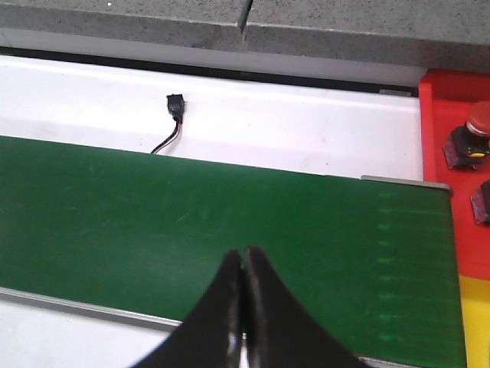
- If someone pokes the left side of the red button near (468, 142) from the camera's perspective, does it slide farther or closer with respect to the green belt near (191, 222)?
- farther
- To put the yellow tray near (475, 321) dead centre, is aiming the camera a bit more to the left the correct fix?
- no
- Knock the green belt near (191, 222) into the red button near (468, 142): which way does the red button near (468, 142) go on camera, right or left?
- right
